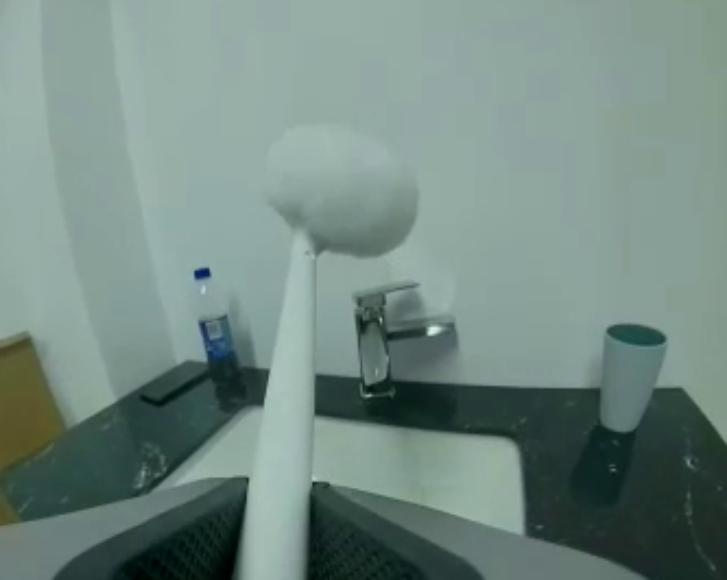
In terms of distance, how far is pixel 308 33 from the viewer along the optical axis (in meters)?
0.521

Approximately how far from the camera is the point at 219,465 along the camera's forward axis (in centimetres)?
44.8

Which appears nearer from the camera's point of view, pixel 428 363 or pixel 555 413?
pixel 555 413

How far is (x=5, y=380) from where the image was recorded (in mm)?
569

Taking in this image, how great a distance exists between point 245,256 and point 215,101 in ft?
1.118

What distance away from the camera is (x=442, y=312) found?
59.7 cm

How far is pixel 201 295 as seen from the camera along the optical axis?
0.607 meters

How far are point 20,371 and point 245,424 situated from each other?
0.781 m

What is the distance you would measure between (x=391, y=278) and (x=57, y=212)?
74.2 cm

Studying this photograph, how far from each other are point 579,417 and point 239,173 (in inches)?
29.45

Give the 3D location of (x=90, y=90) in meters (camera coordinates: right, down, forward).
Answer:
(-0.629, -0.511, 0.563)

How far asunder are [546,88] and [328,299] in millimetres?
522

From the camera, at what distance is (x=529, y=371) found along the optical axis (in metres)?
0.578

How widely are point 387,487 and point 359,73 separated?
0.651 m

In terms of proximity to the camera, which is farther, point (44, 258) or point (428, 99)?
point (44, 258)

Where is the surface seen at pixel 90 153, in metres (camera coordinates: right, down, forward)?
(-0.620, -0.341, 0.580)

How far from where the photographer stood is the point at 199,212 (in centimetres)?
67.2

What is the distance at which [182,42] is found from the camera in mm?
574

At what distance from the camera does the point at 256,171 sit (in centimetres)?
61.4

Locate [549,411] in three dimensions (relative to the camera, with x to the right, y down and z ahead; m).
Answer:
(0.305, 0.188, 0.504)
